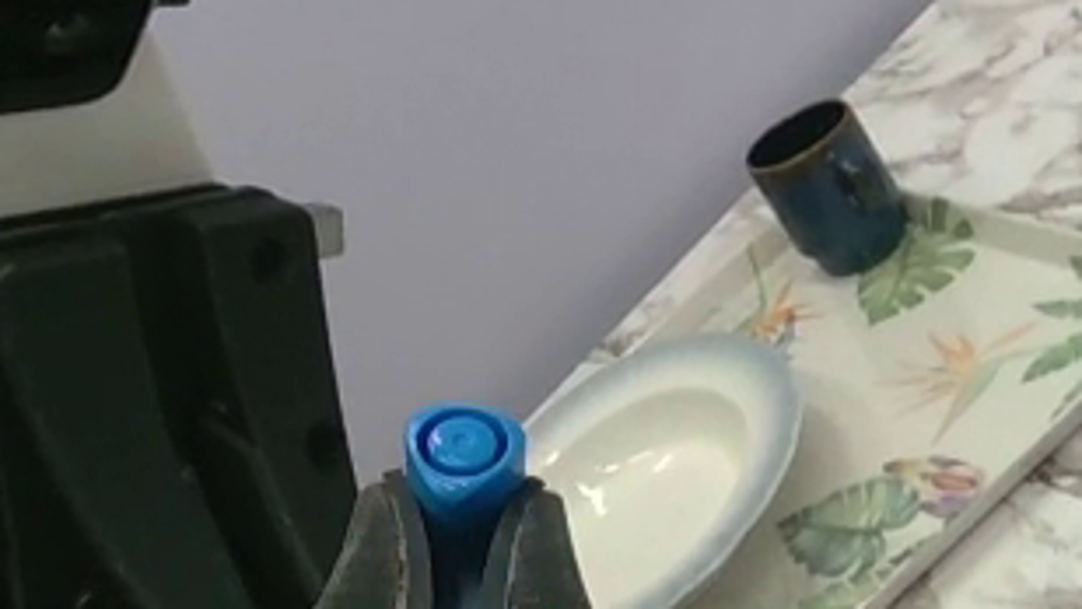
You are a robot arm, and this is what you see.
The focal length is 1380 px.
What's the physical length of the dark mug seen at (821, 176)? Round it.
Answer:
About 9cm.
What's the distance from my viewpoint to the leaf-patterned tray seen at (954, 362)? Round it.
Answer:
About 64cm.
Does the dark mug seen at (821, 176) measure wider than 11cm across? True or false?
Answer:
False.
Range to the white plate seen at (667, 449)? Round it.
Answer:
About 70cm.
